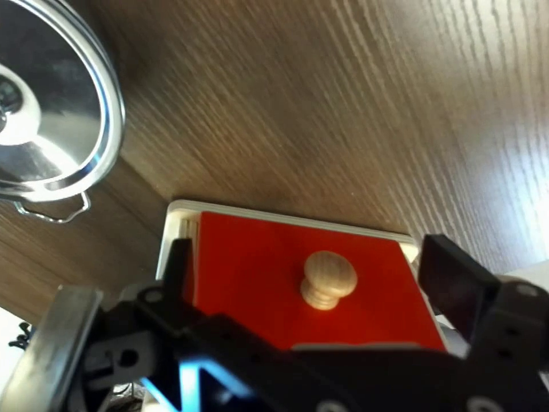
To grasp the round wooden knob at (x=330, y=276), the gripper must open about 0.026 meters.
